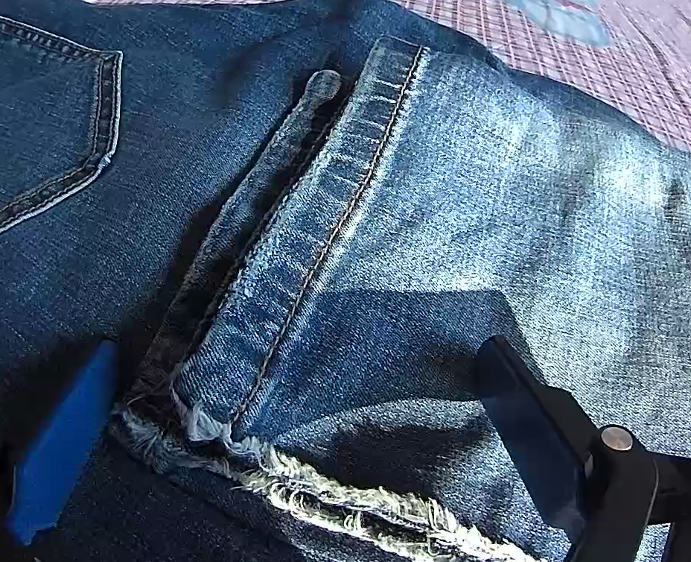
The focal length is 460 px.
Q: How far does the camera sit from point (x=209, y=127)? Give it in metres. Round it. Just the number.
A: 0.14
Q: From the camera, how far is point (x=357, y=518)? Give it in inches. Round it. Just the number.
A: 3
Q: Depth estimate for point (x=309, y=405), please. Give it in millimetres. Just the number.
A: 101
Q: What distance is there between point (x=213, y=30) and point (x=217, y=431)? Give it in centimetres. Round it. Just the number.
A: 16
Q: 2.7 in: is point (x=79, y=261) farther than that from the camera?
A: yes
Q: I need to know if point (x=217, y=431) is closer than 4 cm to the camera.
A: no
